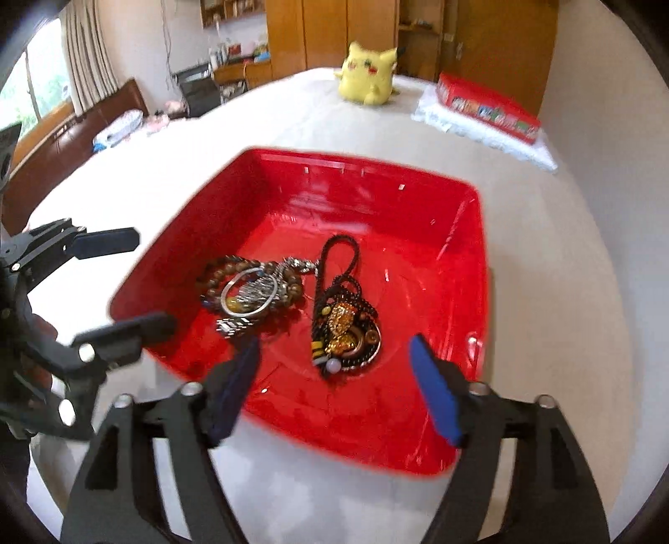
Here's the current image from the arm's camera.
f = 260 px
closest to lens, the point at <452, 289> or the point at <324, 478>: The point at <324, 478>
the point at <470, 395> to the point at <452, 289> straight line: 6.3 inches
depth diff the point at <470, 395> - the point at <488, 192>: -9.4 inches
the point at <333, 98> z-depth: 21.1 inches
